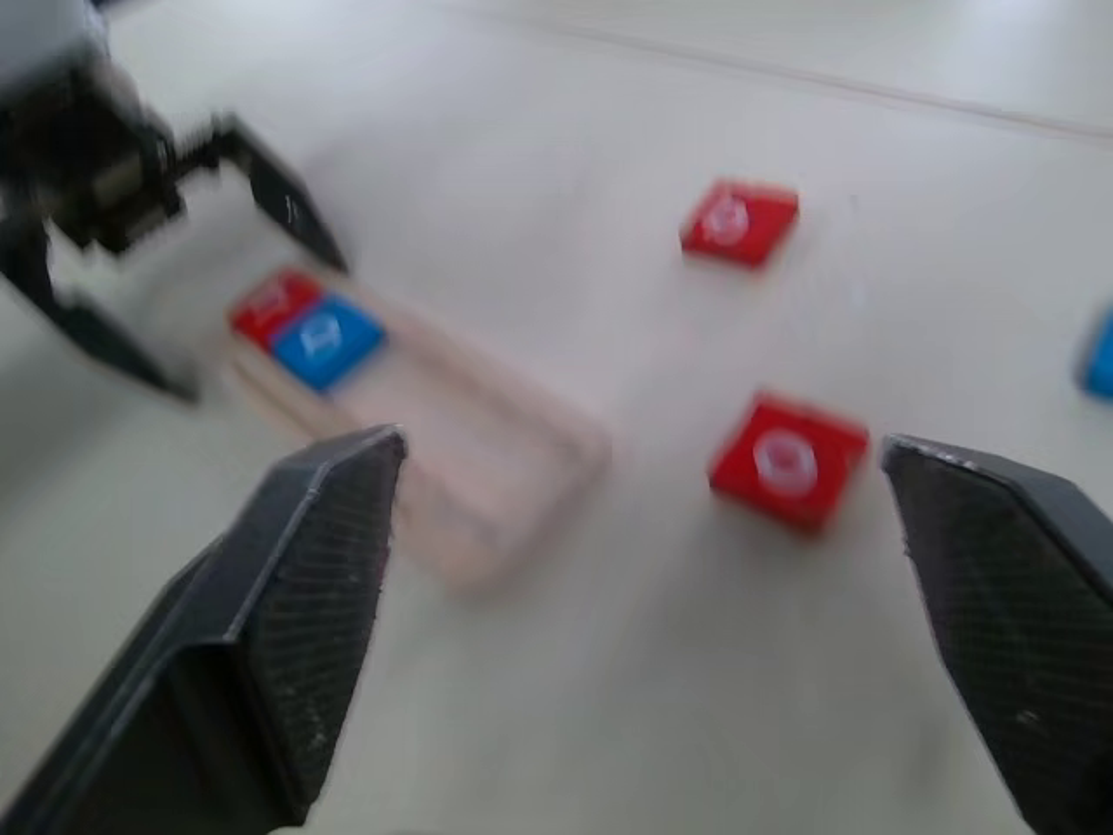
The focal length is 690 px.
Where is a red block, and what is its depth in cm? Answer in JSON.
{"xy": [793, 453], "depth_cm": 16.7}
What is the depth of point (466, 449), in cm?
19.8
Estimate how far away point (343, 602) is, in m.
0.077
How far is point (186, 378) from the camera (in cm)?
24.0
